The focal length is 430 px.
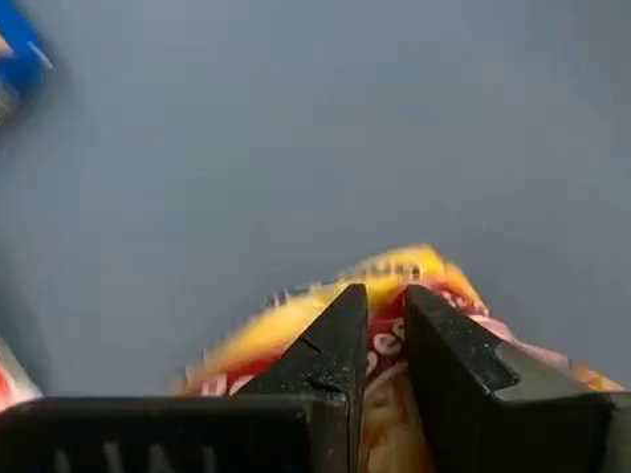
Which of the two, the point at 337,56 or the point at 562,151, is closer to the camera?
the point at 562,151

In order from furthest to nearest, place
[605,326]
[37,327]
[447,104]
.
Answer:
[37,327]
[447,104]
[605,326]

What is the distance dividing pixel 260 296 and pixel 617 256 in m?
0.113

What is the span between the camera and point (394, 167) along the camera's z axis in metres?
0.144

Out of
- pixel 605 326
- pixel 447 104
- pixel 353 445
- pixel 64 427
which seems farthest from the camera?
pixel 447 104

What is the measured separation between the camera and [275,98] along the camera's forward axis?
16.0cm

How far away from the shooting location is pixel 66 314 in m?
0.168

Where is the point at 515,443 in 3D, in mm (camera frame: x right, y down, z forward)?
(24, 25, 50)

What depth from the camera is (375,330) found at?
4.14 inches

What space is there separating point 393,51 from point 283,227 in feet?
0.239

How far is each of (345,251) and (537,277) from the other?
0.199 feet

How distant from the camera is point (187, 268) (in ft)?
0.518

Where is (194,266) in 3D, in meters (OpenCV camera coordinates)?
(-0.042, 0.011, 0.157)

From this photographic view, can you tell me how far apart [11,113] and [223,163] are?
0.098 m

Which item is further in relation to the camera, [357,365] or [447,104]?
[447,104]

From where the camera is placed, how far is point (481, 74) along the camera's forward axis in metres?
0.141

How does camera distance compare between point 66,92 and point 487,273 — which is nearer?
point 487,273

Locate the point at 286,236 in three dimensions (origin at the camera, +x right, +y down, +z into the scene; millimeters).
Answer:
(-9, 0, 150)

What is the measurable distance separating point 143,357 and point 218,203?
0.059 m

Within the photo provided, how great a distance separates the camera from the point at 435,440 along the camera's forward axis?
0.081m

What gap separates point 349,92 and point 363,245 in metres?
0.055

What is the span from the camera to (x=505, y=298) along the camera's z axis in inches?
5.05

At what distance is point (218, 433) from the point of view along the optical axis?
37 millimetres
